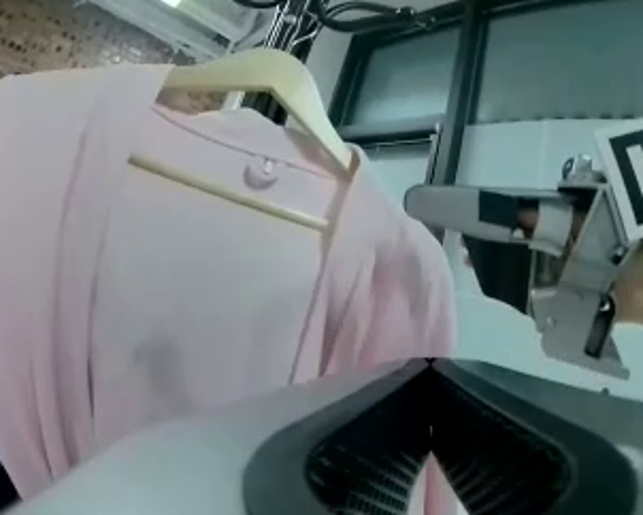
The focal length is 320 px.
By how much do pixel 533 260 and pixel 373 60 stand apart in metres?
2.290

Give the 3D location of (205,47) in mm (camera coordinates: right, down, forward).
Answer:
(-1152, -1797, 2612)

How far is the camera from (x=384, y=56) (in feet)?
6.295

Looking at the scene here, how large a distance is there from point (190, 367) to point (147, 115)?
18.2 cm

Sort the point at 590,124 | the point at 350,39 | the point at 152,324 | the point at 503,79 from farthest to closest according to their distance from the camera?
the point at 350,39 > the point at 503,79 > the point at 590,124 > the point at 152,324

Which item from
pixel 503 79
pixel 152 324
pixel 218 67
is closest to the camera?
pixel 152 324

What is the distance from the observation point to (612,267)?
0.121 metres

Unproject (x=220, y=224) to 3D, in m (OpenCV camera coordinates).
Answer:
(-0.075, -0.023, 0.247)

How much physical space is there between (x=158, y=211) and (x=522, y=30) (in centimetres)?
184.6

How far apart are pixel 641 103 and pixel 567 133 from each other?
356 mm

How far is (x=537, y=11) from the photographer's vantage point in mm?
1108

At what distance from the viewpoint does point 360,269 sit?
0.268 metres

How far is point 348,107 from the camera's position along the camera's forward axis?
2.068m

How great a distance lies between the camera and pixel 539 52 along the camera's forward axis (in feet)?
3.610

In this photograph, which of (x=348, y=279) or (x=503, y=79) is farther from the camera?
(x=503, y=79)

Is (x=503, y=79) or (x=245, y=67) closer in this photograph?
(x=245, y=67)

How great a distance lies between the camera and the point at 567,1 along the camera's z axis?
973 millimetres

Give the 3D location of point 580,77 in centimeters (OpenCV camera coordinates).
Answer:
(108.6, -78.8, 94.7)

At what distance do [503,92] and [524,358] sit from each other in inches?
48.82

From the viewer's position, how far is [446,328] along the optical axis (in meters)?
0.291

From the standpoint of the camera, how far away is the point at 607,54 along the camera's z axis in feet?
2.758

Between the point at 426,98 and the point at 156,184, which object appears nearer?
the point at 156,184

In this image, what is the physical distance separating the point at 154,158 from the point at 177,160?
0.017 m
